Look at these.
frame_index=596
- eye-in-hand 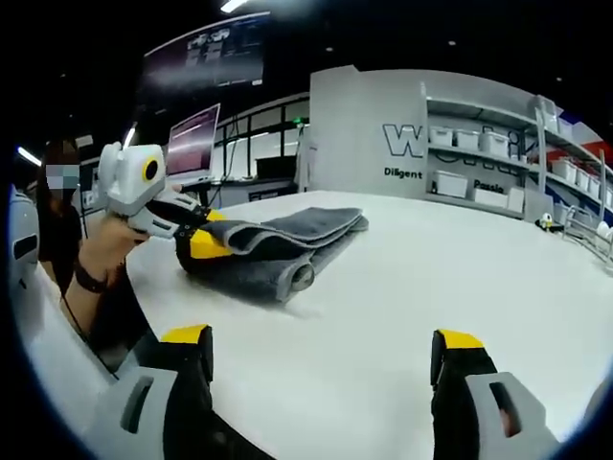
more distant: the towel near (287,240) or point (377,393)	towel near (287,240)
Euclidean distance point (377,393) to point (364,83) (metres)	3.282
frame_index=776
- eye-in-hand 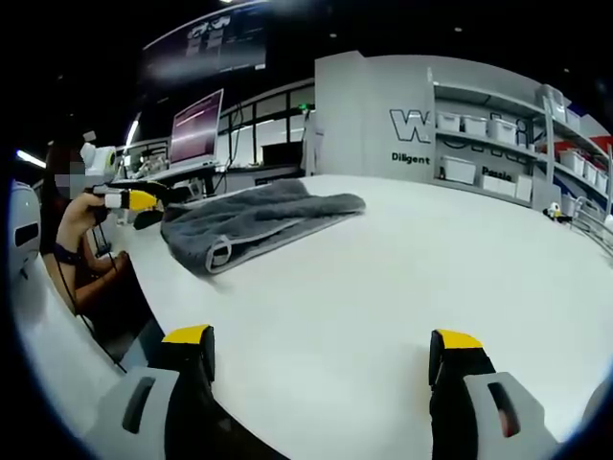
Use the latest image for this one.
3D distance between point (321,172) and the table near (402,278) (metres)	2.952
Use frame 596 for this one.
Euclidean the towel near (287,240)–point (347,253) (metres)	0.125
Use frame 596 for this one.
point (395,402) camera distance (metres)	0.089
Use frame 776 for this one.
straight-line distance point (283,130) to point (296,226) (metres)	4.185
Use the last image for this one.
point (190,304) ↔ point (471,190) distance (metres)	2.435
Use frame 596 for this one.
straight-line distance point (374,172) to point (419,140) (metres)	0.789
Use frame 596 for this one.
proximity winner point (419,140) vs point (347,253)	point (347,253)
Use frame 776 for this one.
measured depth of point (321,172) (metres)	2.956
